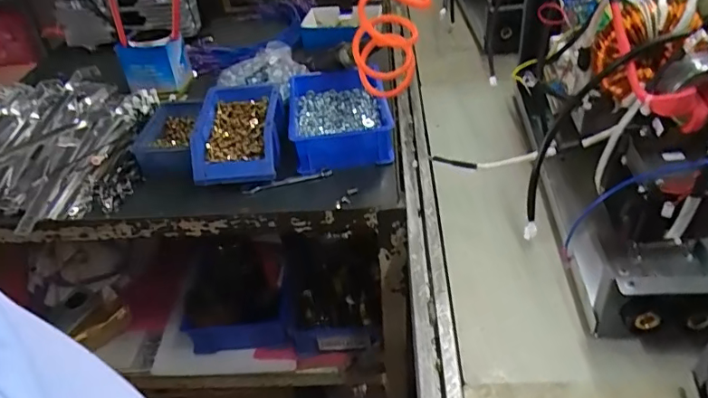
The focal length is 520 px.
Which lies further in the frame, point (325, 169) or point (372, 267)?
point (372, 267)

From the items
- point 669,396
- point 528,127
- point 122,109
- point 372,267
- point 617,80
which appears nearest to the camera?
point 669,396

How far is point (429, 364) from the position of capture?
515 mm

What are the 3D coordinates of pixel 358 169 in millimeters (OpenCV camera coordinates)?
(7, -42, 735)

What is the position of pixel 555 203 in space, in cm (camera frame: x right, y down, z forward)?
(24.6, 0.5, 63.1)

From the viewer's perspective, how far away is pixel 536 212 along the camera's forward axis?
0.61m

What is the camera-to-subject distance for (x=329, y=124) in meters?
0.79

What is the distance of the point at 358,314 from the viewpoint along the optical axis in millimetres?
965

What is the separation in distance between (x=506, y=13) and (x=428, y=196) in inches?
17.02

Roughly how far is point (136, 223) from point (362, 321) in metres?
0.45

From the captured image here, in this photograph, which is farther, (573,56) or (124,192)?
(124,192)

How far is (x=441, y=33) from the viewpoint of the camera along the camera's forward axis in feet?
3.53

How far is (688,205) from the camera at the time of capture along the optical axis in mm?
508

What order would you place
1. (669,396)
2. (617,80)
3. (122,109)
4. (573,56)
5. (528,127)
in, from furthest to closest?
(122,109)
(528,127)
(573,56)
(617,80)
(669,396)

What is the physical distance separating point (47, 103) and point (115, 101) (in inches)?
4.81

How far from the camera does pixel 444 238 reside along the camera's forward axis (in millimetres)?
639

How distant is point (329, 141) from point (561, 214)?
0.31m

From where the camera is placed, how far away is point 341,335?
969 mm

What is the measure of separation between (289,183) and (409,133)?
0.22 m

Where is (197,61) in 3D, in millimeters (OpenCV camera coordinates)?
(-321, -284, 1060)

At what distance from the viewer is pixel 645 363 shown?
0.49 metres

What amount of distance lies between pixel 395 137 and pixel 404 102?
12.0cm

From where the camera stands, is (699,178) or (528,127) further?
(528,127)
